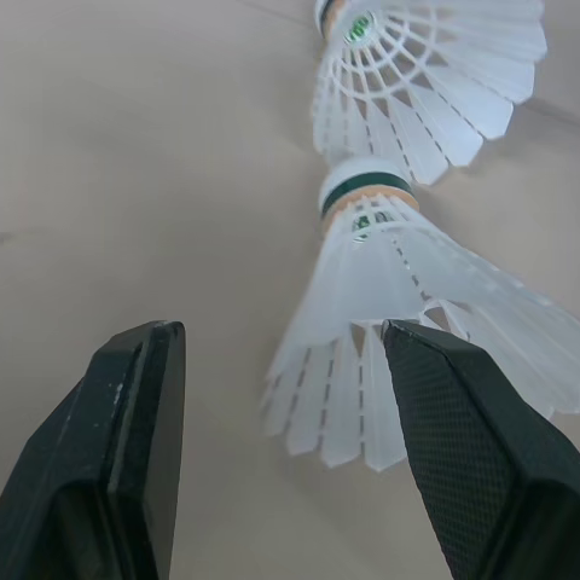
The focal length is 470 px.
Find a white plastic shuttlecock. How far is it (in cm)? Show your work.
Pixel: (424, 77)
Edge pixels: (315, 91), (532, 91)
Size in the image = 532 - 315 = 217 px
Real size ≈ 7.9 cm
Depth = focal length · real size / size in the image = 470 · 7.9 / 217 = 17.1 cm
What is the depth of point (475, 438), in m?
0.065
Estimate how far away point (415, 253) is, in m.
0.137
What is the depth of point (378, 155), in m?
0.179
